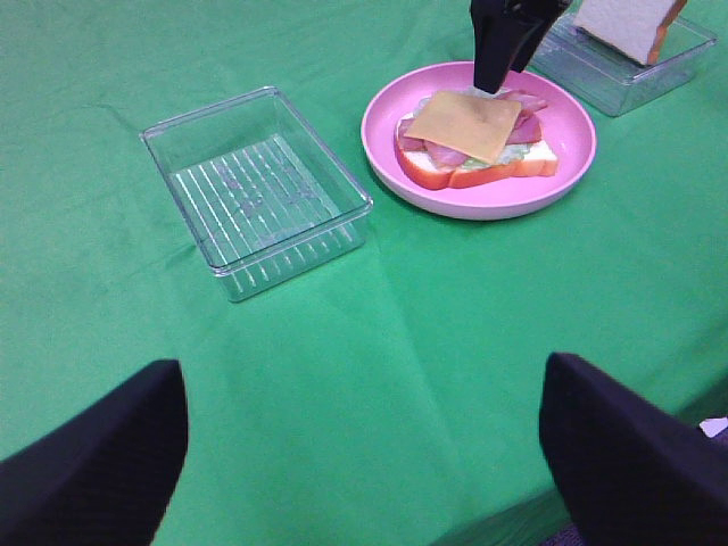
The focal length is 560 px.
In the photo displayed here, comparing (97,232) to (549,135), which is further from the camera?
(549,135)

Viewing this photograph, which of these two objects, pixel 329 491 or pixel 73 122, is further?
pixel 73 122

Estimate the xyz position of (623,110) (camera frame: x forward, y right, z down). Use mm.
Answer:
(568, 263, -138)

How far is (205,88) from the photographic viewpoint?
2.054ft

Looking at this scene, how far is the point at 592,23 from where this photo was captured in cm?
65.2

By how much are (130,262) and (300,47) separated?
34.8 cm

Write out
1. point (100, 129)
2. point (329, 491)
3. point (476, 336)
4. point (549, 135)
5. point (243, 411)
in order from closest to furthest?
point (329, 491) → point (243, 411) → point (476, 336) → point (549, 135) → point (100, 129)

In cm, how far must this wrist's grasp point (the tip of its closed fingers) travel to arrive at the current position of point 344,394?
27.1

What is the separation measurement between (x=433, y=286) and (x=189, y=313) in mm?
189

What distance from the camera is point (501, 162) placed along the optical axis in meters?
0.50

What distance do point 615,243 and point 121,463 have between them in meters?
0.45

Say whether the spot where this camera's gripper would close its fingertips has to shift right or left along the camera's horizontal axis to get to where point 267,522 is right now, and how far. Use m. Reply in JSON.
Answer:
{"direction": "left", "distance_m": 0.055}

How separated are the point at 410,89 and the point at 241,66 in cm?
20.9

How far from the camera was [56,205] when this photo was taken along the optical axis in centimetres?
51.1

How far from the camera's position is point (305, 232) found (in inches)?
16.39

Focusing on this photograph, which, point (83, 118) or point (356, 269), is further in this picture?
point (83, 118)

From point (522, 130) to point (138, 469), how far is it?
0.47 m

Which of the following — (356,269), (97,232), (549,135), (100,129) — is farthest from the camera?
(100,129)

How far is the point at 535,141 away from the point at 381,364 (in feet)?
0.83

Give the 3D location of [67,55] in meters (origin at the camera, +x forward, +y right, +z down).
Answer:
(0.678, -0.352, -0.231)

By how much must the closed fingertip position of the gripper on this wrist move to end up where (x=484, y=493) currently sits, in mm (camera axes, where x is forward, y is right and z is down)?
(220, 74, 116)

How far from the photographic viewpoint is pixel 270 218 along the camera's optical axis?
0.49m

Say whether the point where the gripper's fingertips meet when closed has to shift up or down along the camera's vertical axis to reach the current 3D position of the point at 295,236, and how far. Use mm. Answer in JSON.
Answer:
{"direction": "up", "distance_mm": 41}

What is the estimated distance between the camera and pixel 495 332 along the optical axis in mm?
411

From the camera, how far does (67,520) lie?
74 millimetres

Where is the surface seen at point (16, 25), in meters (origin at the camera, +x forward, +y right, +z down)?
(0.730, -0.445, -0.287)

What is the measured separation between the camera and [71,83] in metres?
0.64
